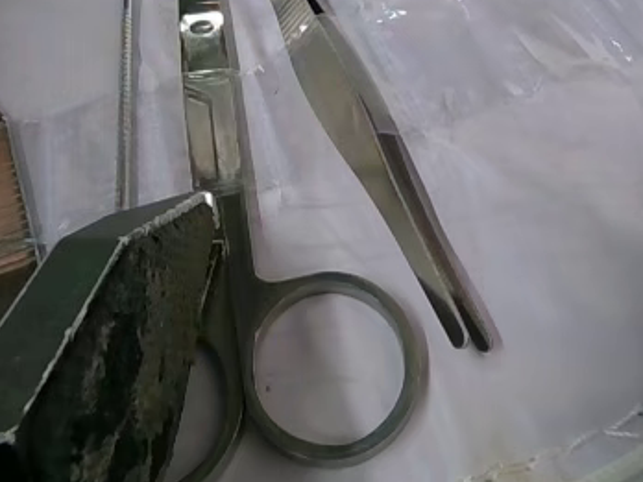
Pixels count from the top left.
**What's the camera depth reading for the surface at (170, 50)?**
13.6cm

**I'd like the distance from the camera to the thin probe at (128, 61).**
13.5cm

**Tell me: the surface at (555, 333) or the surface at (492, 17), which is nearer the camera?**
the surface at (555, 333)

**Between the surface at (183, 235) and the surface at (303, 4), which is further from where the shot was taken?**
the surface at (303, 4)

**Tell me the distance from the camera to the surface at (503, 213).**
10.5cm

**Find the distance between the surface at (566, 69) and the camera.**
11.5cm

**Q: distance between the thin probe at (128, 61) and the surface at (566, 69)?**
7.8cm

